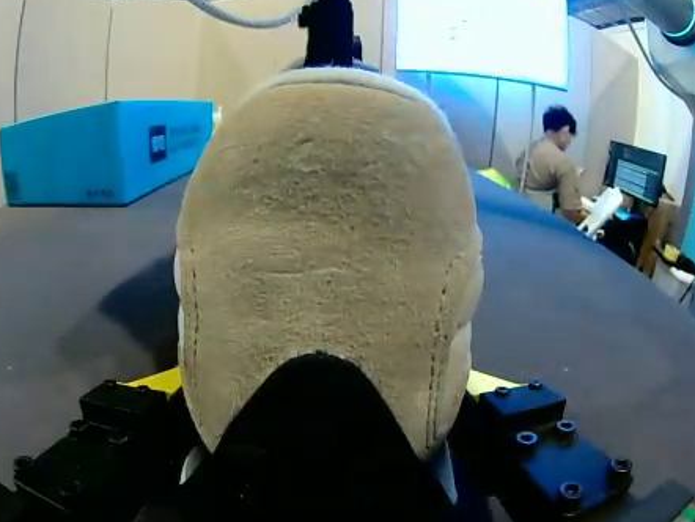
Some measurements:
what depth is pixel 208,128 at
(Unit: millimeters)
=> 620 mm
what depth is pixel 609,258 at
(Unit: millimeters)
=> 317 mm
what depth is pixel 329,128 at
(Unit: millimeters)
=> 67 mm
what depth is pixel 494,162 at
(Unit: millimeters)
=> 2044 mm
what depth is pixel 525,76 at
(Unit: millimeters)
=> 1399 mm
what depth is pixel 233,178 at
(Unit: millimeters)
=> 69 mm
